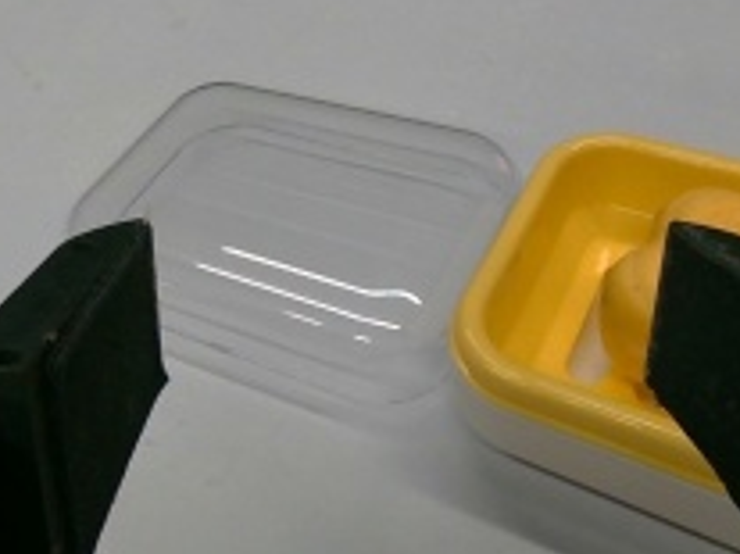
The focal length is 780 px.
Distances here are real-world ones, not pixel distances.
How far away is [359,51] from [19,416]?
28.0 cm

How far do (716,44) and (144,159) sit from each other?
0.737 ft

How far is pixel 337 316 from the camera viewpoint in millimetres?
232

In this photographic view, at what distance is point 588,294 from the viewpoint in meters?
0.216

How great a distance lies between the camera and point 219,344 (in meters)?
0.229

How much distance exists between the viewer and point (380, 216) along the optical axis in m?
0.258

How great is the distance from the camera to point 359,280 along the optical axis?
24.0 centimetres

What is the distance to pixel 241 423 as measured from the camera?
0.211 m

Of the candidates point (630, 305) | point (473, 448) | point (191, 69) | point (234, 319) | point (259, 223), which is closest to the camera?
point (630, 305)

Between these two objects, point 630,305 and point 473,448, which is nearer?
point 630,305

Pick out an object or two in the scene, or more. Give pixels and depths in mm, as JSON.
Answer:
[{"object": "lid", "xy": [298, 234], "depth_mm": 256}, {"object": "yellow tray", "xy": [548, 266], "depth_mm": 216}]

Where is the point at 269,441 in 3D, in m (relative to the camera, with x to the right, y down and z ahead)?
(-0.027, 0.043, 0.207)

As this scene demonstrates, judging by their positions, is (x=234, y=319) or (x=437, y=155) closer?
(x=234, y=319)

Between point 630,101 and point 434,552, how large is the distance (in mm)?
181

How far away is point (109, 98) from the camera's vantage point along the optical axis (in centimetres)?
32.0

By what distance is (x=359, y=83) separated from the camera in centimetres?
30.8

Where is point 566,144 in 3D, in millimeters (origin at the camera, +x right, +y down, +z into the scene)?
(54, -37, 217)

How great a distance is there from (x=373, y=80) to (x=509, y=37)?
0.060 meters
